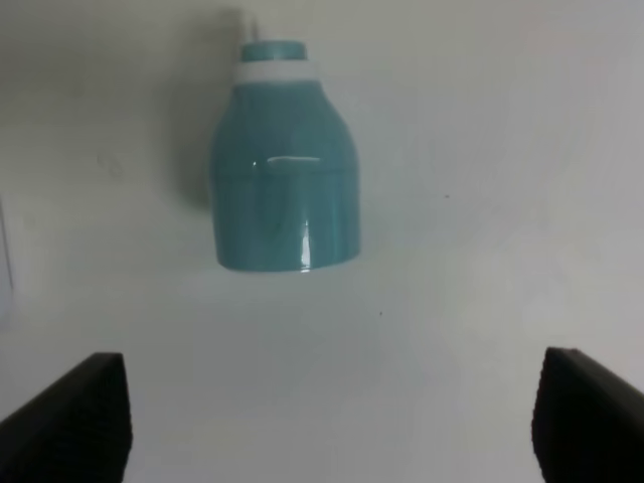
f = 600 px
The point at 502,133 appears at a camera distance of 30.9 cm.
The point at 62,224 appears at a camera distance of 31.3 cm.
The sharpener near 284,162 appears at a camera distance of 22.4 cm.
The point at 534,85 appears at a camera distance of 30.5 cm.
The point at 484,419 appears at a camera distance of 33.6 cm.
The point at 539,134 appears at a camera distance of 30.9 cm.
